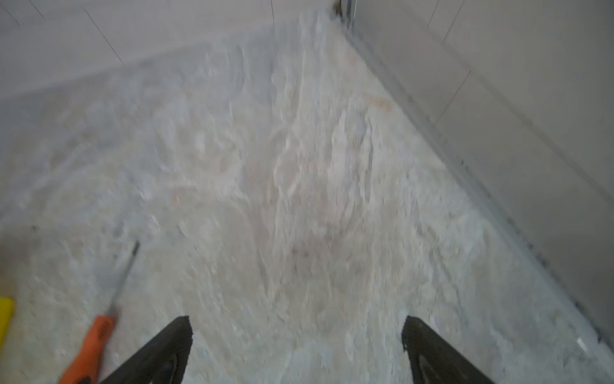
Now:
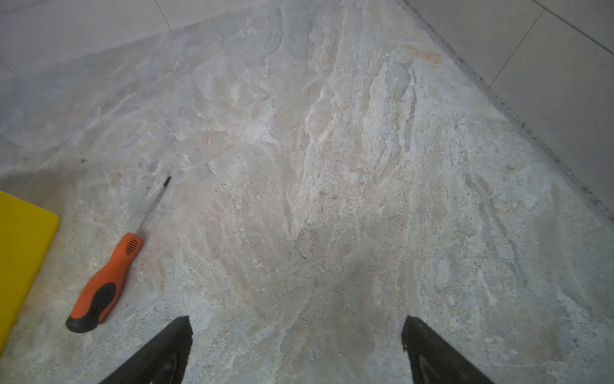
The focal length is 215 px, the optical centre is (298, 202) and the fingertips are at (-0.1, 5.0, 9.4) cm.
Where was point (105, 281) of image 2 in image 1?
[78, 375]
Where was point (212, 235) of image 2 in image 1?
[189, 305]
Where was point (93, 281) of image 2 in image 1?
[65, 377]
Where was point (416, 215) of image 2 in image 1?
[378, 267]
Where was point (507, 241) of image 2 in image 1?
[451, 286]
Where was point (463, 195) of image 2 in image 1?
[415, 244]
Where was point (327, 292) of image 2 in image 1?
[306, 352]
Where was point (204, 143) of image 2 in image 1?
[173, 201]
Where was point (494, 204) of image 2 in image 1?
[440, 251]
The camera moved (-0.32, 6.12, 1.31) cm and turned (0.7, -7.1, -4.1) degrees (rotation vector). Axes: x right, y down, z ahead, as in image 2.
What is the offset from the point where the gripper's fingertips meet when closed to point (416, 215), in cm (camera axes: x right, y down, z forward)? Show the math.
Match in image 1: (378, 267)
Lens distortion: small
With the camera's turn undone = (378, 267) rotated by (-0.7, 7.1, 4.1) degrees = (405, 280)
Disparity in y = 280 - 215 = 65 px
Pixels from centre = 280 - 202 = 78 px
Depth = (focal length × move down - pixels from centre × move ahead) / disparity = (215 × 6.12 - 78 × 1.31) / 65 = (1315.8 - 102.18) / 65 = 1213.62 / 65 = 18.7 cm
Right of the camera = (x - centre x) × depth / focal length = (416 - 298) × 18.7 / 215 = 10.3 cm
Down from the camera = (y - centre y) × depth / focal length = (215 - 202) × 18.7 / 215 = 1.1 cm
Offset = (right, down, depth) - fingertips = (10.3, 1.1, 18.7) - (-0.1, 5.0, 9.4) = (10.4, -3.9, 9.3) cm
Between the fingers? no
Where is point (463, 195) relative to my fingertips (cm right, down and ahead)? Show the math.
Match in image 1: (415, 244)
Lens distortion: small
With the camera's turn undone = (415, 244) rotated by (-0.7, 7.1, 4.1) degrees = (449, 260)
Disparity in y = 260 - 195 = 65 px
Pixels from centre = 260 - 202 = 58 px
Depth = (focal length × move down - pixels from centre × move ahead) / disparity = (215 × 6.12 - 58 × 1.31) / 65 = (1315.8 - 75.98) / 65 = 1239.82 / 65 = 19.1 cm
Right of the camera = (x - centre x) × depth / focal length = (463 - 298) × 19.1 / 215 = 14.7 cm
Down from the camera = (y - centre y) × depth / focal length = (195 - 202) × 19.1 / 215 = -0.6 cm
Offset = (right, down, depth) - fingertips = (14.7, -0.6, 19.1) - (-0.1, 5.0, 9.4) = (14.8, -5.6, 9.7) cm
Between the fingers? no
